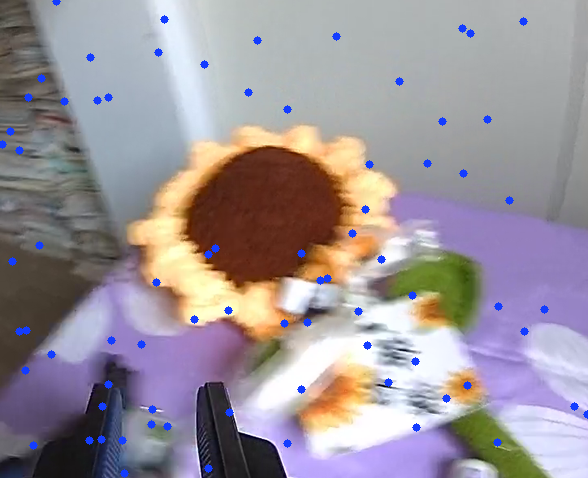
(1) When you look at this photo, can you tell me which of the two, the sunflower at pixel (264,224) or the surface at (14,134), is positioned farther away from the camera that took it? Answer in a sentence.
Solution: The surface at (14,134) lies farther out.
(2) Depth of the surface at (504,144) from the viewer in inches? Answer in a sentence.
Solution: It's roughly 24.0 inches from the lens.
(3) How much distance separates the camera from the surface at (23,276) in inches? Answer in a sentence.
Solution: It's about 47.3 inches away.
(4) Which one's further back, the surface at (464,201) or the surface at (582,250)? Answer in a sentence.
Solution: The surface at (464,201) sits farther back.
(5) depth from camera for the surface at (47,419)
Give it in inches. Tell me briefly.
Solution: Around 12.1 inches.
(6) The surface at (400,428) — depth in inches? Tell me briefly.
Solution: Estimated at 10.6 inches.
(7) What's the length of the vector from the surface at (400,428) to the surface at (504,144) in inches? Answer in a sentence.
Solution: I get 18.3 inches.
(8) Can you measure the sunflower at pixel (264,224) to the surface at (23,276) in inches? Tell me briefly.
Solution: 43.5 inches or so.
